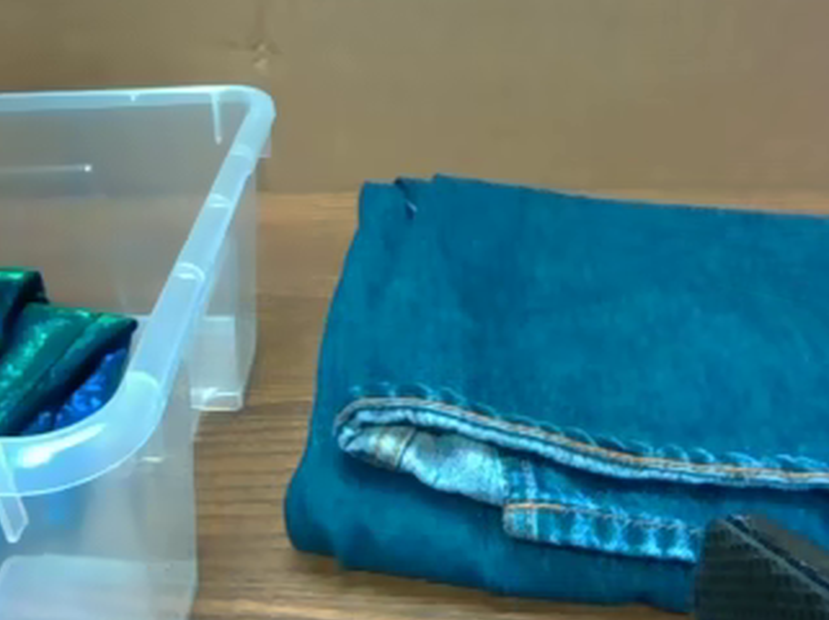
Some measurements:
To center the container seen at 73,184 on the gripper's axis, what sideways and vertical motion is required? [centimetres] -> You'd move 12.5 cm left and 8.3 cm down.
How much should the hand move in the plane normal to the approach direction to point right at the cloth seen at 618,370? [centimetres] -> It's 12.6 cm right and 11.6 cm down.
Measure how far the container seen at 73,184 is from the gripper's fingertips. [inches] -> My estimate: 14.8 in.
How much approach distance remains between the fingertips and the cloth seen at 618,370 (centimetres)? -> The cloth seen at 618,370 is 21.8 cm ahead.
